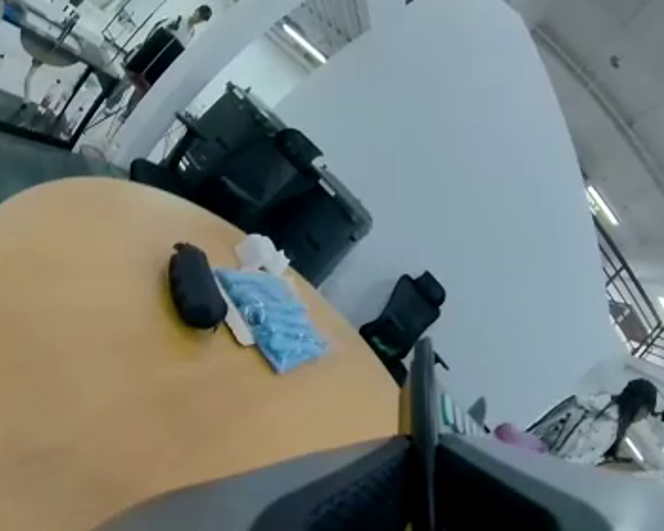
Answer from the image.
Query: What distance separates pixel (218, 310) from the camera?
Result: ~43.5 centimeters
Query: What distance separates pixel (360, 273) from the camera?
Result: ~242.3 centimeters
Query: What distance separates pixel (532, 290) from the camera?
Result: ~206.2 centimeters
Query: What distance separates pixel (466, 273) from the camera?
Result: ~220.6 centimeters
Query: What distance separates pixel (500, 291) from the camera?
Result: ~213.8 centimeters
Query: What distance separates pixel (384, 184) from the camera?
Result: ~236.3 centimeters
